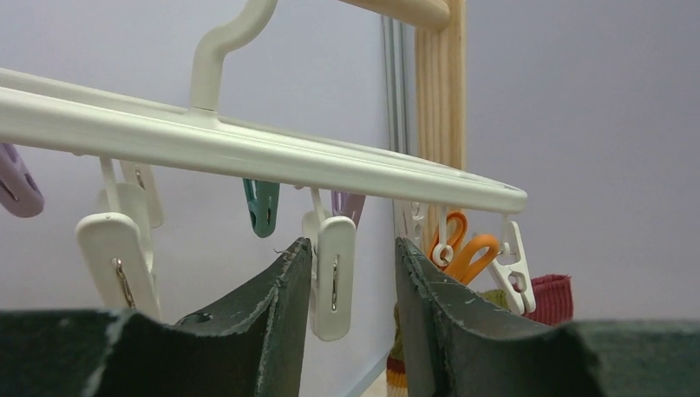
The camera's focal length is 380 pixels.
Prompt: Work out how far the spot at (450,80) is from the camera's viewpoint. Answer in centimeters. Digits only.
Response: 35.3

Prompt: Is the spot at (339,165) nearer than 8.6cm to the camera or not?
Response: No

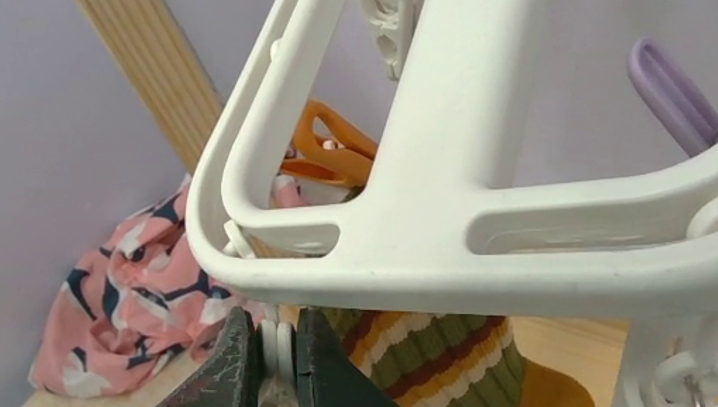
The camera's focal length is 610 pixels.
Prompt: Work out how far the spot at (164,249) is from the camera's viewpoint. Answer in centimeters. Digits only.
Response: 71.5

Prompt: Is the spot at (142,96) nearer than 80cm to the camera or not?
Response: Yes

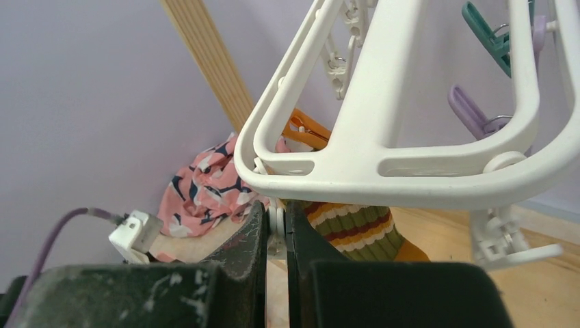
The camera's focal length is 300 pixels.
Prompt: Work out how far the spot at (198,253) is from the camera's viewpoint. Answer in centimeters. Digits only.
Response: 69.2

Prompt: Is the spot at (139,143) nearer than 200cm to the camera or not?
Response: Yes

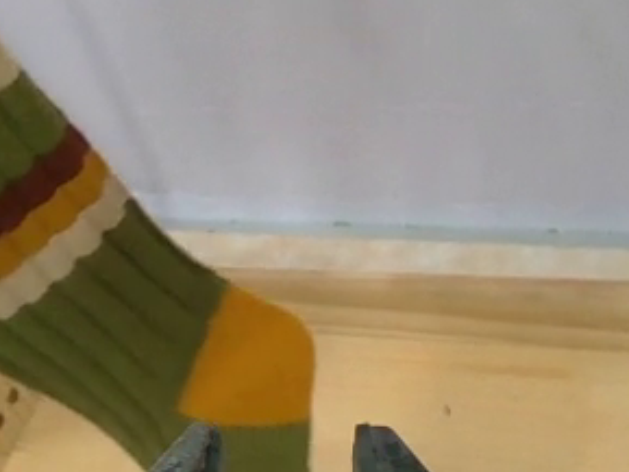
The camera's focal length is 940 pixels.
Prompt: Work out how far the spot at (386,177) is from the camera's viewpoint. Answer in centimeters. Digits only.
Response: 71.2

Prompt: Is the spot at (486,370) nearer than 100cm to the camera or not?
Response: Yes

